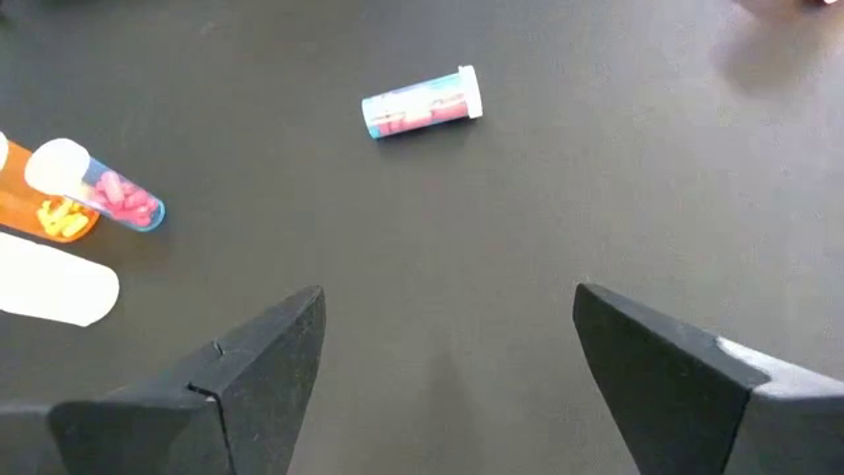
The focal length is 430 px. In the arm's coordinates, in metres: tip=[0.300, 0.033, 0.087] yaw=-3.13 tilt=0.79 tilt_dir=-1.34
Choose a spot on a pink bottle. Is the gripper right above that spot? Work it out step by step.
Pink bottle: at (422, 102)
Going straight down, the gripper lands at: (486, 357)
Offset right in the picture ≈ -0.024 m
Offset up in the picture ≈ 0.130 m
Picture right, in the arm's axes = (cos(yaw), sin(yaw)) = (cos(-3.13), sin(-3.13)) = (-1.000, -0.012)
Picture up, in the arm's axes = (-sin(yaw), cos(yaw)) = (0.012, -1.000)
Move = offset right × picture right + offset up × picture up = -0.024 × (-1.000, -0.012) + 0.130 × (0.012, -1.000) = (0.026, -0.130) m
Target = tip + move = (0.300, 0.033) + (0.026, -0.130) = (0.326, -0.097) m
Length of the move = √(0.026² + (-0.130)²) = 0.133 m
Lined up (within 0.02 m)? 0.133 ≥ 0.02, so no
